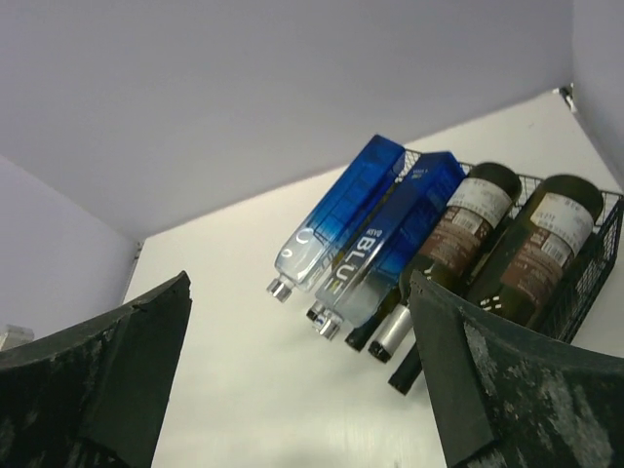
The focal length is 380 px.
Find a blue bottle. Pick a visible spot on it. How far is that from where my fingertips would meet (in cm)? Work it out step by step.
Where the fingertips would meet: at (299, 286), depth ≈ 14.9 cm
Blue bottle: at (367, 273), depth ≈ 49.5 cm
Ahead = object depth − fingertip depth = 49.5 − 14.9 = 34.6 cm
Right of the fingertips ≈ 7.4 cm
Down from the fingertips ≈ 2.9 cm
Straight-line distance = √(ahead² + right² + down²) = √(34.6² + 7.4² + 2.9²) = 35.5 cm
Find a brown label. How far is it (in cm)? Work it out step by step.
Location: (460, 233)
Edge pixels: (436, 226), (477, 253)
Apparent size = √((477 − 436)² + (253 − 226)²) = 49 px
Actual size ≈ 5.7 cm
Distance from the camera = focal length × actual size ÷ apparent size = 380 × 5.7 ÷ 49 = 44.2 cm
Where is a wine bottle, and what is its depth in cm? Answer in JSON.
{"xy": [514, 285], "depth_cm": 39.2}
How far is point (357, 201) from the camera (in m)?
0.589
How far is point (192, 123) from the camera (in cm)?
82.4
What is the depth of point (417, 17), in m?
0.642
